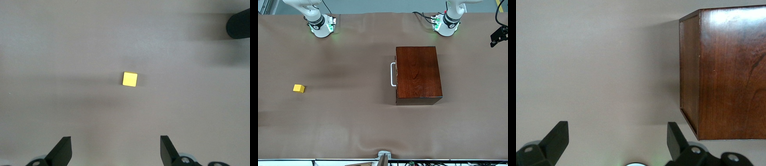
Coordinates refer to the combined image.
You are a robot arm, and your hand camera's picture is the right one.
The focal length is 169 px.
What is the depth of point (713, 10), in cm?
39.8
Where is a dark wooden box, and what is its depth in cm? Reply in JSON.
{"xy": [724, 72], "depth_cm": 41.8}
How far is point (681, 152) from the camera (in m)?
0.114
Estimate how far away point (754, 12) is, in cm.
39.3
